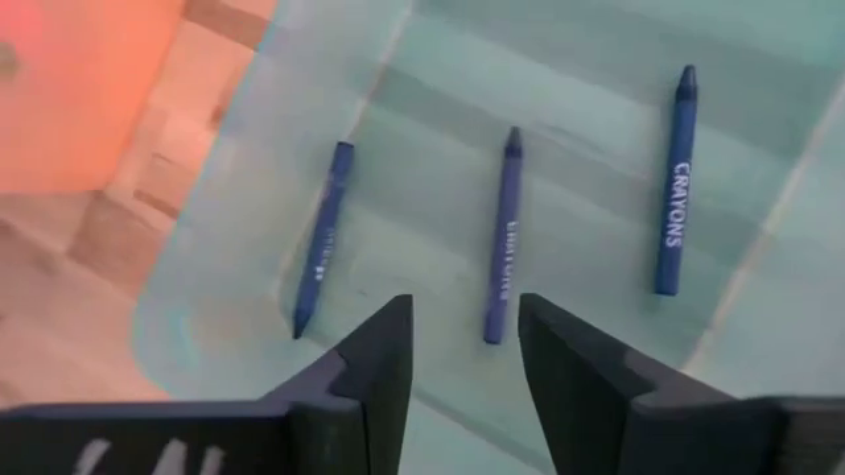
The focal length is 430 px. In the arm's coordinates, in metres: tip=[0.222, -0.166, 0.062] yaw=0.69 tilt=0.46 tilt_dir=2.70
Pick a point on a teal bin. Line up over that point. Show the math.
Teal bin: pixel (405, 77)
Spot straight below the gripper: (491, 292)
Gap right in the image ≈ -0.037 m
Gap up in the image ≈ 0.094 m
Image right, in the arm's axes = (cos(yaw), sin(yaw)) = (cos(0.69), sin(0.69)) = (0.771, 0.637)
Image up, in the arm's axes = (-sin(yaw), cos(yaw)) = (-0.637, 0.771)
Move = gap right × image right + gap up × image up = -0.037 × (0.771, 0.637) + 0.094 × (-0.637, 0.771) = (-0.088, 0.049) m
Goal = tip + move = (0.222, -0.166) + (-0.088, 0.049) = (0.134, -0.117) m
Distance to move = √((-0.088)² + 0.049²) = 0.101 m
Lined up before moving (within 0.02 m)? 0.101 ≥ 0.02, so no
